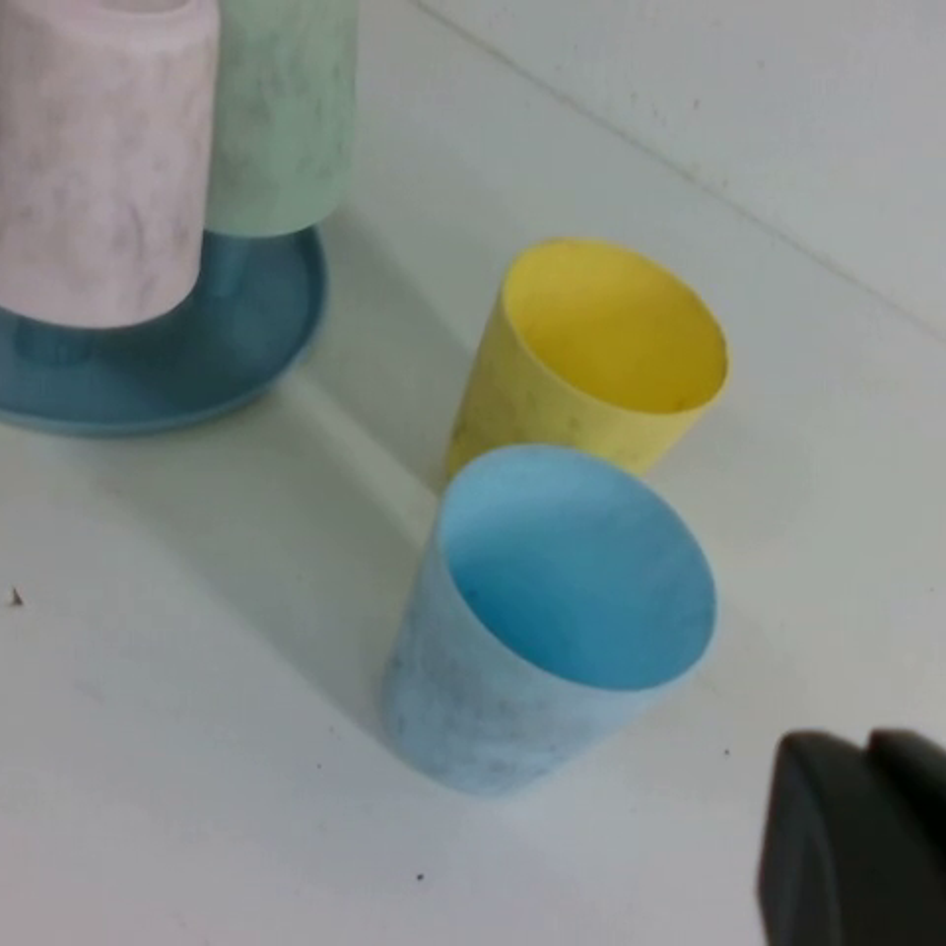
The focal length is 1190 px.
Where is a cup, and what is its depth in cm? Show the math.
Location: (558, 611)
Edge pixels: (502, 793), (611, 466)
Apparent size = sqrt((611 - 502)^2 + (793 - 466)^2) = 345 px
Actual size ≈ 9.8 cm
Depth = focal length * actual size / apparent size = 1190 * 9.8 / 345 = 33.8 cm
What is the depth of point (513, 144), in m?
0.563
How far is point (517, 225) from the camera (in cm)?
52.6
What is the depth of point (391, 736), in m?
0.353
